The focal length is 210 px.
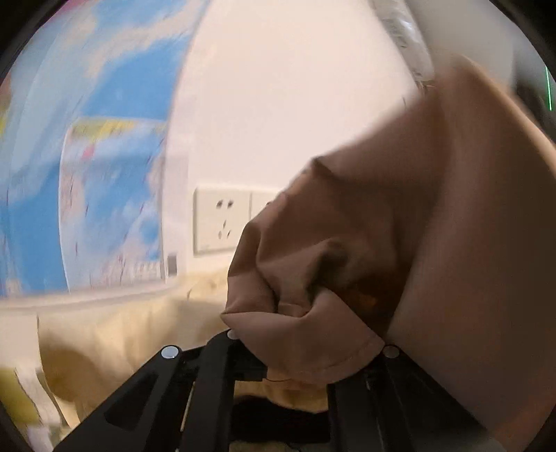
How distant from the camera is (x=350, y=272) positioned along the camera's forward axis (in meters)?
0.09

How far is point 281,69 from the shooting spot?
0.29m

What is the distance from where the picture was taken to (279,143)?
316mm

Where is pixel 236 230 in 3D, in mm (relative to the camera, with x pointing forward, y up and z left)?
(293, 11, 58)

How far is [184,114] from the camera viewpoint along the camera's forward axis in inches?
8.17

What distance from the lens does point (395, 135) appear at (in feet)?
0.23

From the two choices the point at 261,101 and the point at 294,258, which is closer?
the point at 294,258

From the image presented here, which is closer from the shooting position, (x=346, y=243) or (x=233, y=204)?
(x=346, y=243)

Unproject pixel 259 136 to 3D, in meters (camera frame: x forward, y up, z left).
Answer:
(0.288, 0.150, 0.027)

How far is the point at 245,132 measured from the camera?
27.0cm

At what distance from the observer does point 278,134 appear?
0.31m

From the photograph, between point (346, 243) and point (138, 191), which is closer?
point (346, 243)

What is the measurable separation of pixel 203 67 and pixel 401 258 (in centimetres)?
30.3

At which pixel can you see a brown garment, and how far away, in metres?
(399, 243), 0.083 metres

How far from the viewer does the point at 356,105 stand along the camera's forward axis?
46.7 centimetres

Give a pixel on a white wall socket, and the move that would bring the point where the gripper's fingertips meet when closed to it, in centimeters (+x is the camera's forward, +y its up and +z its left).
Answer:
[222,222], offset (14.8, 5.6, 7.4)

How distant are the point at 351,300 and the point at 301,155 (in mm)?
317

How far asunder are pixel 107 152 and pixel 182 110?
10.2 centimetres

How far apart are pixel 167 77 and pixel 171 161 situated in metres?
0.11

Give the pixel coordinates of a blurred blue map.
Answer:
[104,156]
